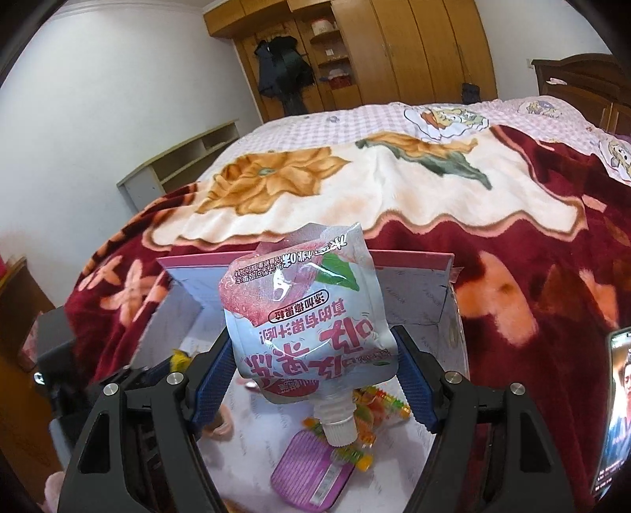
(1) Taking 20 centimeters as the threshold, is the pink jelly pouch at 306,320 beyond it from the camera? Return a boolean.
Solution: false
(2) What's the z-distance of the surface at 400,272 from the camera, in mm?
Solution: Somewhere near 146 millimeters.
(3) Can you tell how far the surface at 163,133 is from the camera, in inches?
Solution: 57.6 inches, roughly.
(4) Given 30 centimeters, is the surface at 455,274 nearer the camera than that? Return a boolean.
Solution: true
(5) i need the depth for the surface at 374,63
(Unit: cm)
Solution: It's about 181.6 centimeters away.
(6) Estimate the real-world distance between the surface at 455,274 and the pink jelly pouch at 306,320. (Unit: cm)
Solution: Estimated: 15.4 centimeters.
